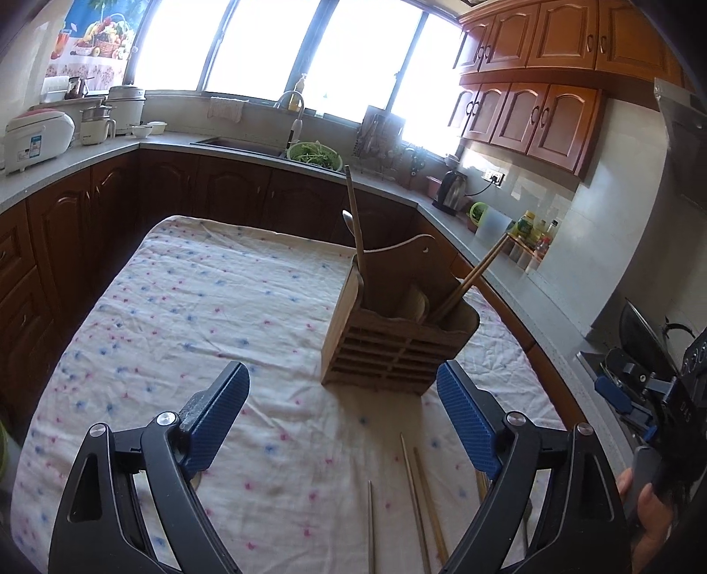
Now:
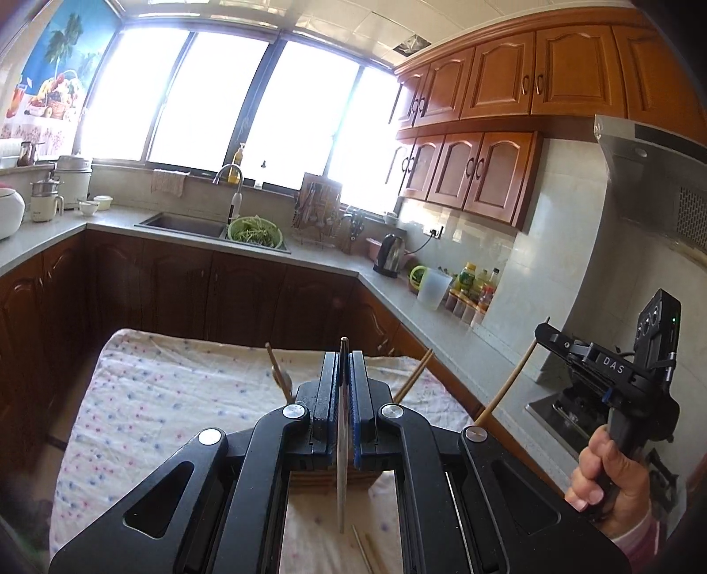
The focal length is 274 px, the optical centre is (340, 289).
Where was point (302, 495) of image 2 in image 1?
[349, 387]
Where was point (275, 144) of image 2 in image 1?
[338, 77]
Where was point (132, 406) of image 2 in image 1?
[170, 280]
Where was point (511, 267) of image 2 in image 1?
[571, 218]
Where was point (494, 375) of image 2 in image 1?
[548, 318]
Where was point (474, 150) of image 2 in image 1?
[539, 99]
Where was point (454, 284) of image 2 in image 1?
[512, 230]
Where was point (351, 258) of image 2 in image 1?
[410, 192]
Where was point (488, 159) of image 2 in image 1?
[553, 109]
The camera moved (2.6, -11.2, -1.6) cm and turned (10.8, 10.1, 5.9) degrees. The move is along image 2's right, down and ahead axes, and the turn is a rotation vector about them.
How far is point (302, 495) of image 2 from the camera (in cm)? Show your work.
In image 1: (349, 387)
Lens distortion: too large to triangulate
Estimated depth ≈ 30.0 cm
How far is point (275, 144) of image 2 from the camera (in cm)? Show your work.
In image 1: (338, 77)
Lens distortion: too large to triangulate
Estimated depth ≈ 166.0 cm
